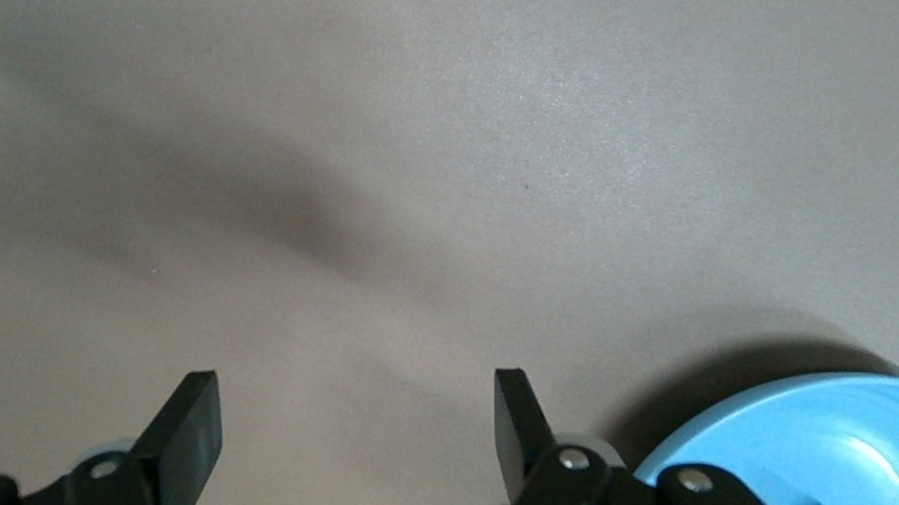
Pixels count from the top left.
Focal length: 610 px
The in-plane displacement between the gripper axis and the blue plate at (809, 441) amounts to 185 mm right and 66 mm down.
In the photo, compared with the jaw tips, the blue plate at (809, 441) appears lower.
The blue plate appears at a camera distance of 255 mm.
